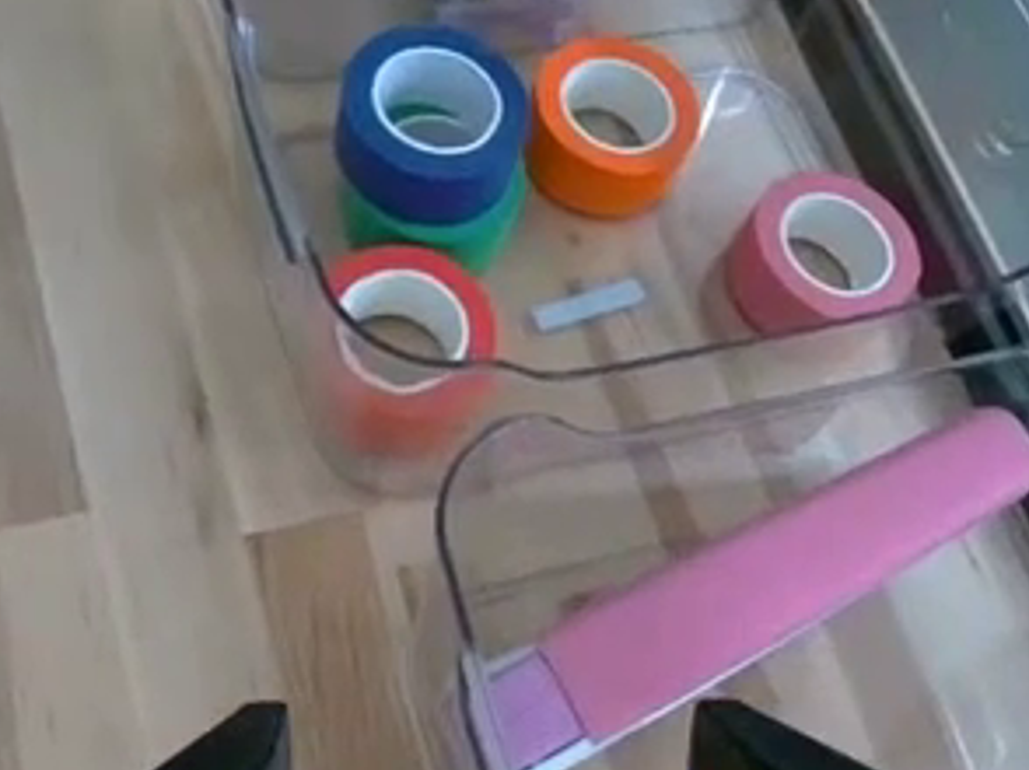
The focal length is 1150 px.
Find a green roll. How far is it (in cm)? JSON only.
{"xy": [467, 239], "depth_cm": 38.2}
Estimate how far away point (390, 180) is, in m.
0.362
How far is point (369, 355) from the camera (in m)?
0.353
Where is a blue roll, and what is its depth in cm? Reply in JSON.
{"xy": [428, 71], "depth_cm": 37.2}
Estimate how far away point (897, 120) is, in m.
0.436
